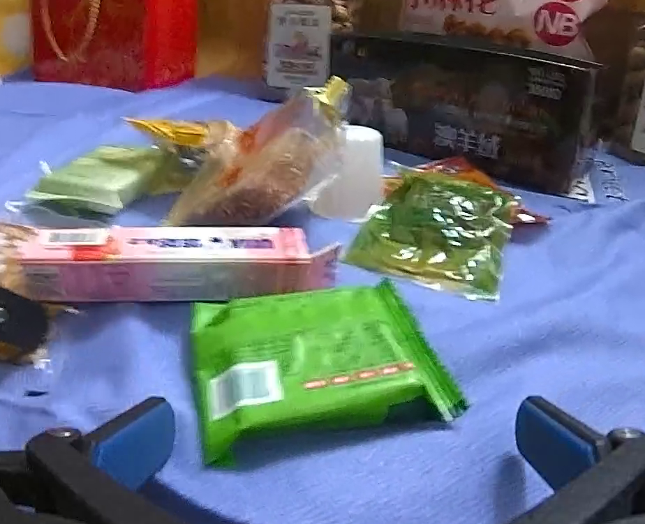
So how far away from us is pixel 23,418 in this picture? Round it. 15 centimetres
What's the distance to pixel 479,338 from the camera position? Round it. 19 centimetres
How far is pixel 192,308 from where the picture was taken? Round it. 20 centimetres
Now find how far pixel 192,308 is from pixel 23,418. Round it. 8 centimetres
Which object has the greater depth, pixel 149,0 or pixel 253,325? pixel 149,0
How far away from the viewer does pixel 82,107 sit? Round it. 46 centimetres
